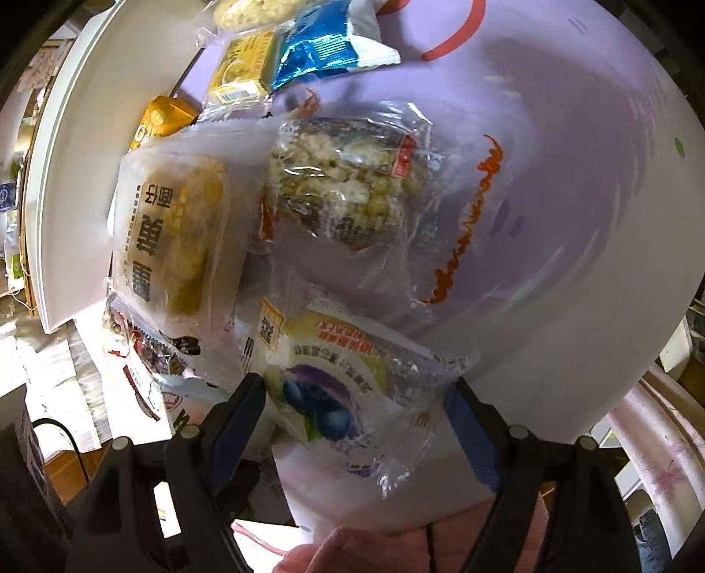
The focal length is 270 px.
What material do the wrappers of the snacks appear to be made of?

The wrappers appear to be made of thin plastic.

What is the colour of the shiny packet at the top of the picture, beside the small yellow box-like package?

The shiny packet is blue.

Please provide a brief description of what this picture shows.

A dark two-fingered gripper is positioned around a packaged snack, with several other wrapped food items lying nearby on a pale surface decorated with coloured markings.

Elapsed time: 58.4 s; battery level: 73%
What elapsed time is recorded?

58.4 s

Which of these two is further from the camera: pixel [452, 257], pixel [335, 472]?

pixel [335, 472]

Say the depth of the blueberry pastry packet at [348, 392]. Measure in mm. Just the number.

90

